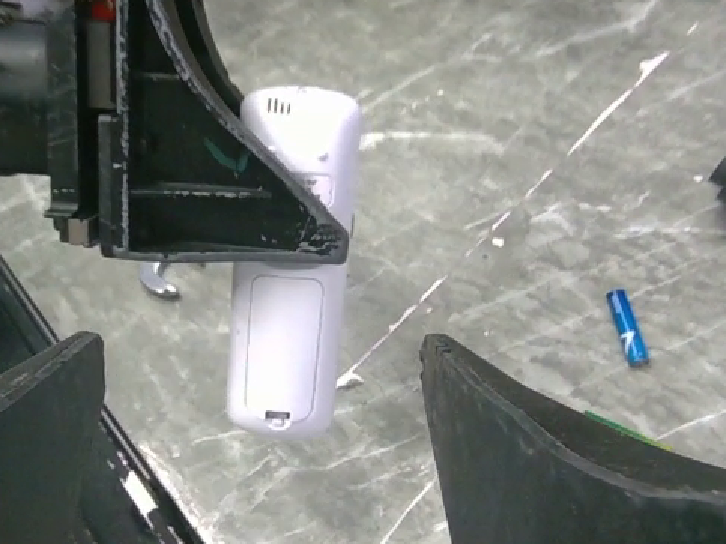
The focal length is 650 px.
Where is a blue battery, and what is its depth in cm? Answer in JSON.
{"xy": [620, 304], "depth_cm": 36.1}
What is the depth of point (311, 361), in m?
0.26
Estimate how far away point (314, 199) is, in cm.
23.5
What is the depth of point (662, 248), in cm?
37.5
